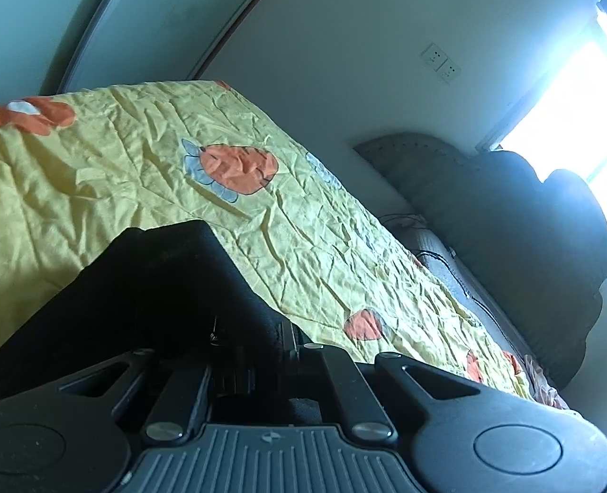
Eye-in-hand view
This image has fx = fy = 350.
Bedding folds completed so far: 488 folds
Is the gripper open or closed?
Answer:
The gripper looks open, with a gap between its two fingers.
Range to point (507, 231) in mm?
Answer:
Point (507, 231) is at a depth of 1452 millimetres.
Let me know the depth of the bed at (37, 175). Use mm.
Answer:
In camera coordinates, the bed at (37, 175) has a depth of 204 millimetres.
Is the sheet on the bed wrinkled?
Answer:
Yes, it is wrinkled.
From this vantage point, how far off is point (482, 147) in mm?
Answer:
Measured from the camera, point (482, 147) is 1365 millimetres away.
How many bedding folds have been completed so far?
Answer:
488 folds have been completed so far.
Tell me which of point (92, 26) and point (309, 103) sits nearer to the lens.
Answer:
Of point (92, 26) and point (309, 103), the lower depth value goes to point (92, 26).
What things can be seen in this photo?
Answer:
Bed, patterned sheet, headboard, black cloth-like item, wall sockets, bright window, gripper
